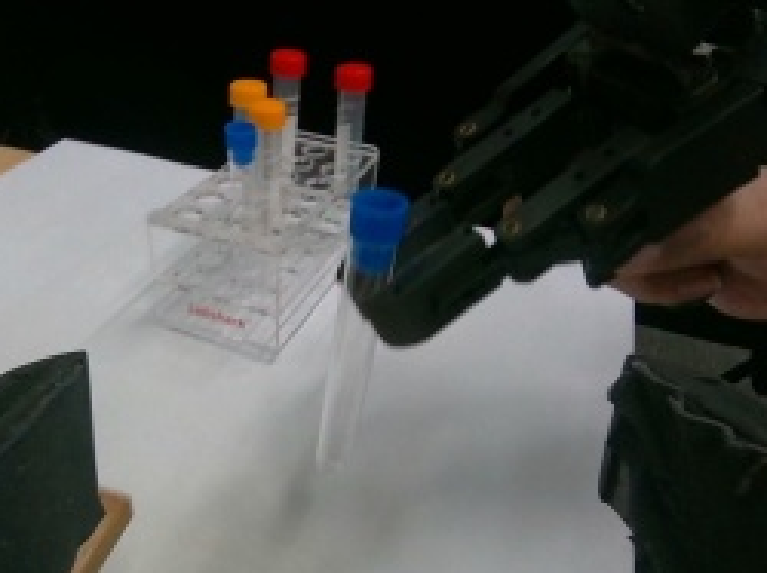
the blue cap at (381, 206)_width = 14 millimeters.
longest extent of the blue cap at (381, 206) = 23 millimeters.
